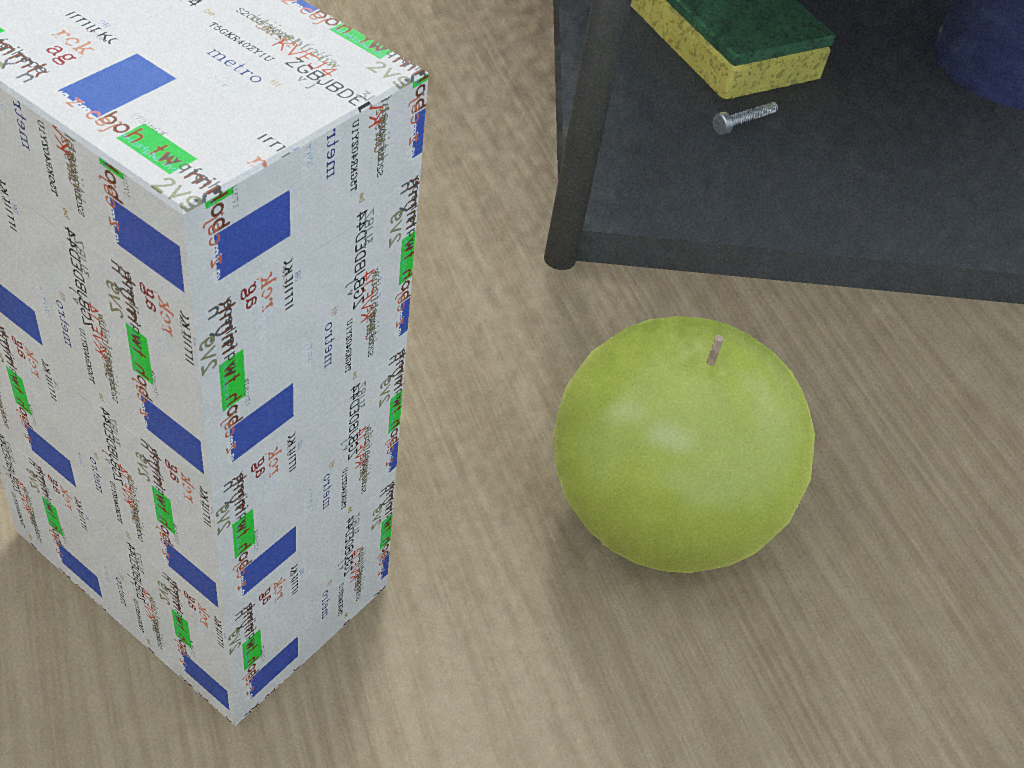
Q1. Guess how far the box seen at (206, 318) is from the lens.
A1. 0.223 m

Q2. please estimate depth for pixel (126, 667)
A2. 0.346 m

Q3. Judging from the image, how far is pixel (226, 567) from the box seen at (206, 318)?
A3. 0.081 m

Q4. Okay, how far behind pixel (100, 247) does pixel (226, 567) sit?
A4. 0.054 m

